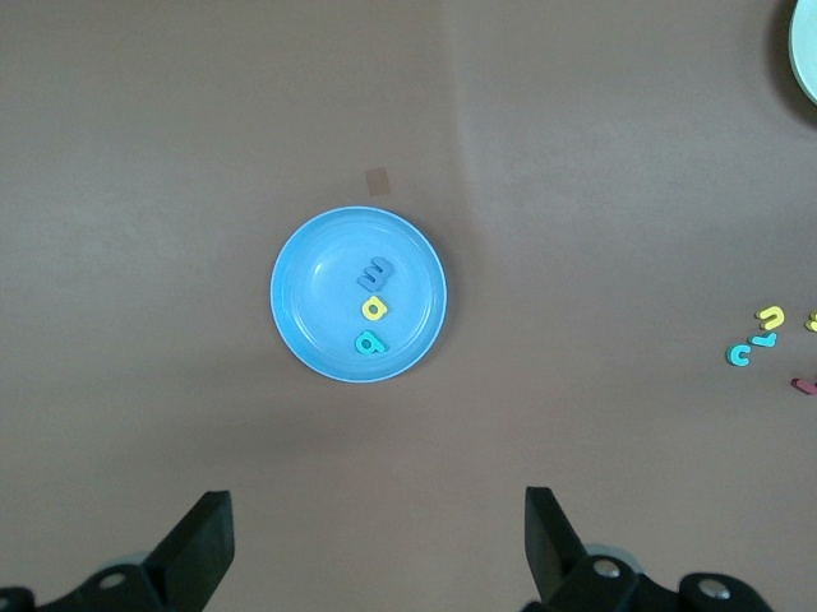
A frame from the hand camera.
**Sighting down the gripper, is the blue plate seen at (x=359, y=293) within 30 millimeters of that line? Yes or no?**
No

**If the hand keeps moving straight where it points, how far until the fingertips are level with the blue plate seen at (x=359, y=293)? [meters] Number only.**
0.416

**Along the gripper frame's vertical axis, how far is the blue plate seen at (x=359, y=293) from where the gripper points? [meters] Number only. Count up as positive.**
0.046

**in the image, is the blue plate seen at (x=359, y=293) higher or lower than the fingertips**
Higher

